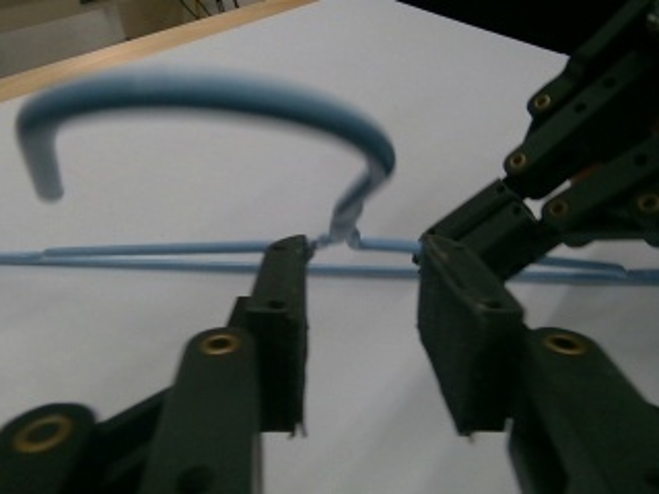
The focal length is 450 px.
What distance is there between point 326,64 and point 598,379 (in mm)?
396

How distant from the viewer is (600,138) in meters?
0.15

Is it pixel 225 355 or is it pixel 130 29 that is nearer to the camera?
pixel 225 355

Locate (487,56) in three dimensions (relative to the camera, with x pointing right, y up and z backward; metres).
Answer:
(0.152, 0.184, -0.434)

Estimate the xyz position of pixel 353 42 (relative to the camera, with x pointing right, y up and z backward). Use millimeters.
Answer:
(23, 206, -448)

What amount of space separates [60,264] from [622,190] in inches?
9.87

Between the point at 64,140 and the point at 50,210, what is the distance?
77 millimetres

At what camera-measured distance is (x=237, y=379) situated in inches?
2.56

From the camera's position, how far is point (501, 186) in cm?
15.2

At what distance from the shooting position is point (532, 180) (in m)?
0.15

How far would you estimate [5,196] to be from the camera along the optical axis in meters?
0.27

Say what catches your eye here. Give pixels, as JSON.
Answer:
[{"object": "hook", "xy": [211, 101]}]

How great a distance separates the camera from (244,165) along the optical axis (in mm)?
300

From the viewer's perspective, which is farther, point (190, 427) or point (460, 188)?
point (460, 188)

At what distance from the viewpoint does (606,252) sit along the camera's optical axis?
0.834ft

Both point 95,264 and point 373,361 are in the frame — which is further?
point 95,264

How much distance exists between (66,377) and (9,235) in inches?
4.26

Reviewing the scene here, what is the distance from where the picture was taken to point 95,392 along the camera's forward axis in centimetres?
18.6
